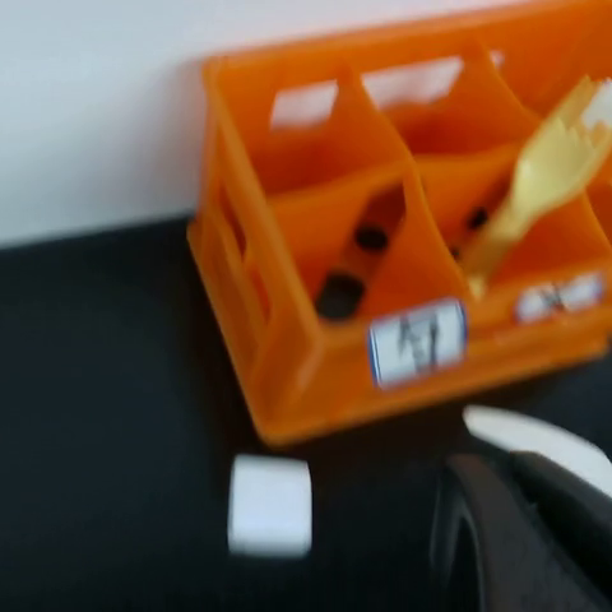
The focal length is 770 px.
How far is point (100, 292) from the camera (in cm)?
44.7
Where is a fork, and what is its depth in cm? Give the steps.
Location: (565, 153)
Edges: (515, 166), (562, 203)
Size in the image = sqrt((562 - 515)**2 + (203 - 166)**2) = 60 px
Real size ~ 2.9 cm
Distance = focal length * real size / size in the image = 770 * 2.9 / 60 = 37.2 cm
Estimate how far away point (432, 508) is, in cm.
40.0
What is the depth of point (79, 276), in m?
0.451
